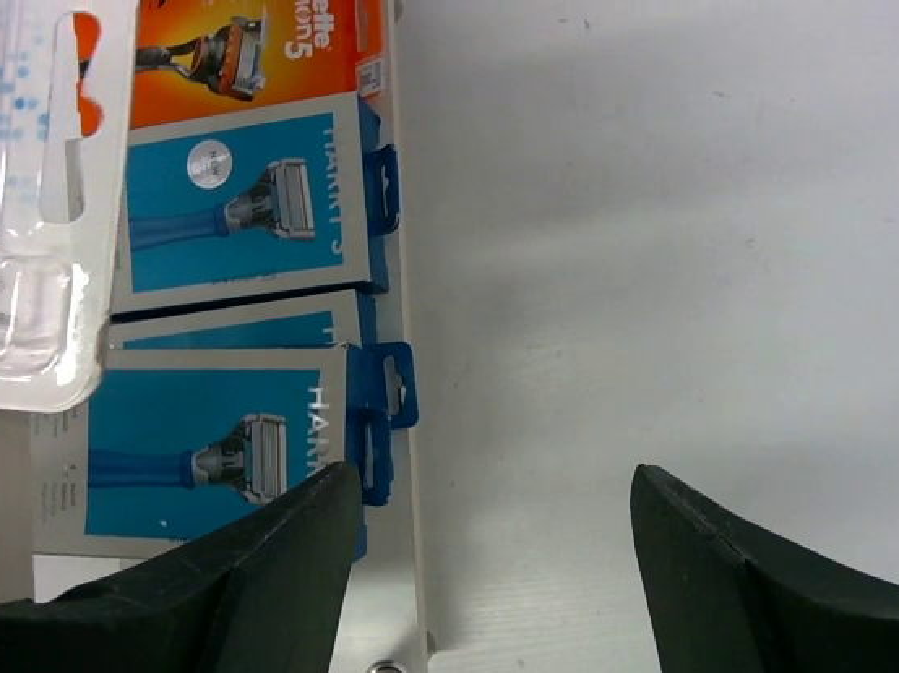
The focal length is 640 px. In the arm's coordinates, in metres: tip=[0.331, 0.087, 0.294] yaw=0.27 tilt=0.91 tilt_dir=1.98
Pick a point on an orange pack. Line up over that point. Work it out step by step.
Orange pack: at (211, 57)
Spot straight below the gripper: (561, 425)
Gap right in the image ≈ -0.208 m
Gap up in the image ≈ 0.224 m
Image right, in the arm's axes = (cos(yaw), sin(yaw)) = (cos(0.27), sin(0.27)) = (0.964, 0.267)
Image up, in the arm's axes = (-sin(yaw), cos(yaw)) = (-0.267, 0.964)
Move = gap right · image right + gap up · image up = -0.208 · (0.964, 0.267) + 0.224 · (-0.267, 0.964) = (-0.260, 0.160) m
Target = tip + move = (0.331, 0.087) + (-0.260, 0.160) = (0.071, 0.247) m
Length of the move = √((-0.260)² + 0.160²) = 0.305 m
Lined up before moving (within 0.02 m)? 0.305 ≥ 0.02, so no
